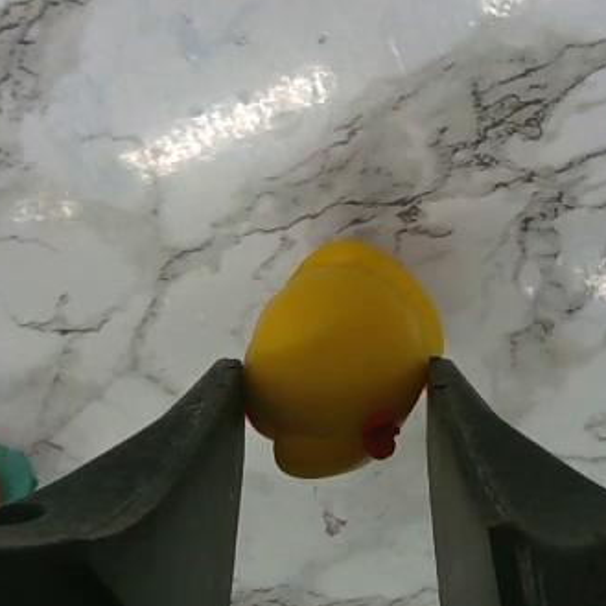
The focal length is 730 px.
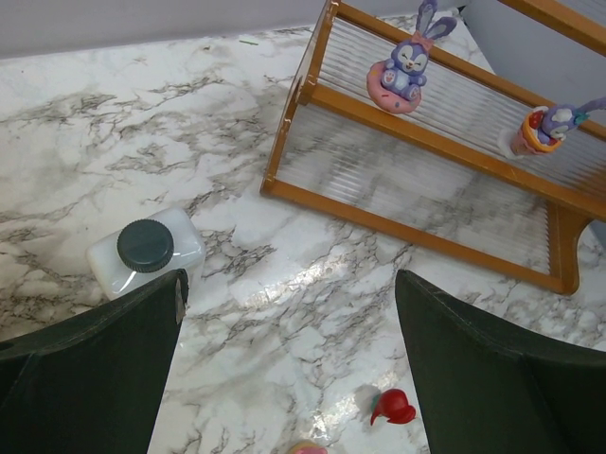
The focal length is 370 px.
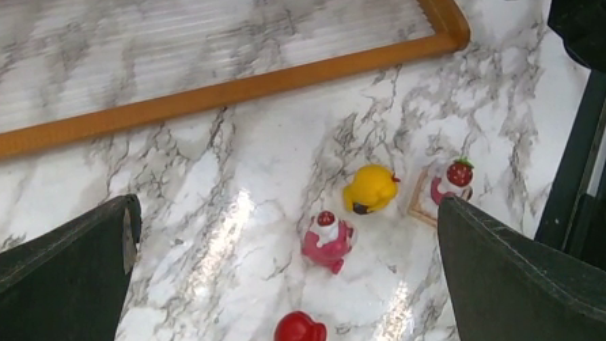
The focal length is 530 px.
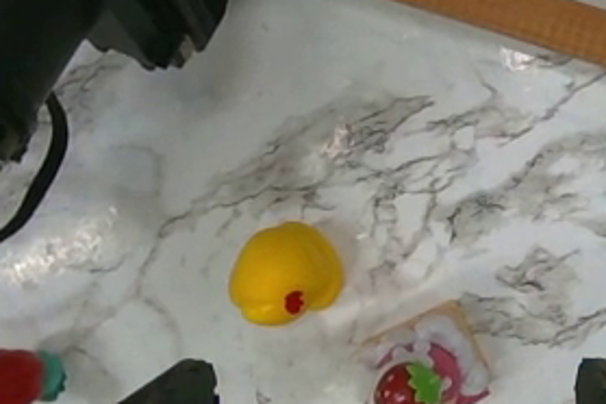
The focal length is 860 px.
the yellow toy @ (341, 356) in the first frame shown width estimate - 0.03 m
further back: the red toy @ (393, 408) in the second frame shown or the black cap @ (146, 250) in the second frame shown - the red toy
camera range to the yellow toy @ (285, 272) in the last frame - 0.33 m
